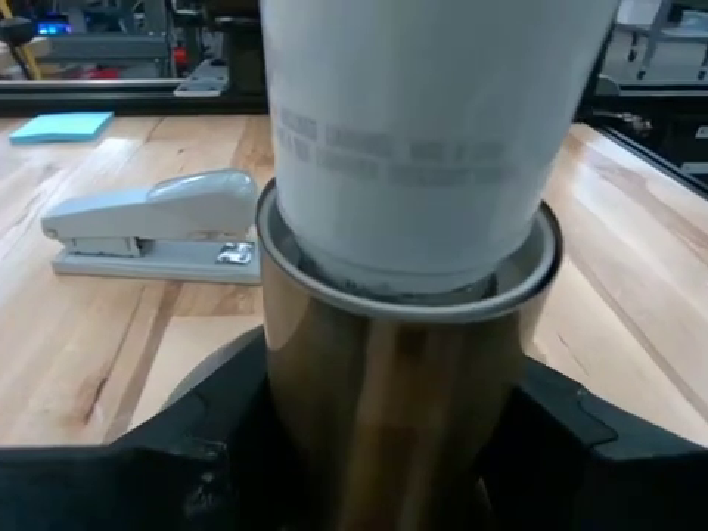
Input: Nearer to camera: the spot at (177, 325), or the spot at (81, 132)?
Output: The spot at (177, 325).
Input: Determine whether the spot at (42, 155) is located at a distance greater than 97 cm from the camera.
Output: No.
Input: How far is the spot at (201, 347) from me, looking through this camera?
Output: 20.7 cm.
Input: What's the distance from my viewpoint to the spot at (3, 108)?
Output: 47.1 cm.
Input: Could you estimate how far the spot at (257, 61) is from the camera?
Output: 50.4 cm.
